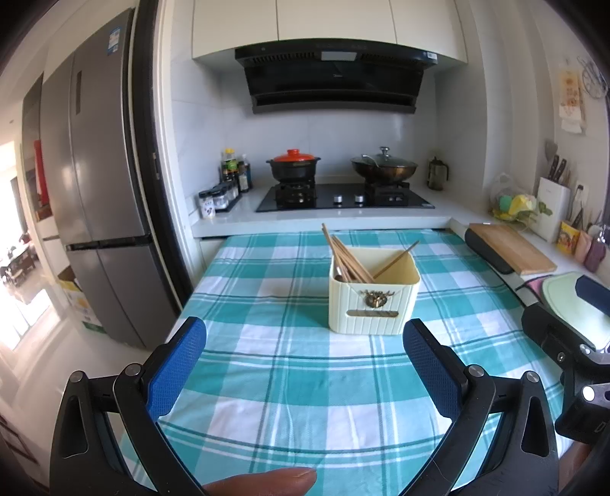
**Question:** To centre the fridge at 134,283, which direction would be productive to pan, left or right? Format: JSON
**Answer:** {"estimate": "left"}

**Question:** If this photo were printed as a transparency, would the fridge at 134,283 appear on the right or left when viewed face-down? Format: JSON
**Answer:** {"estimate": "right"}

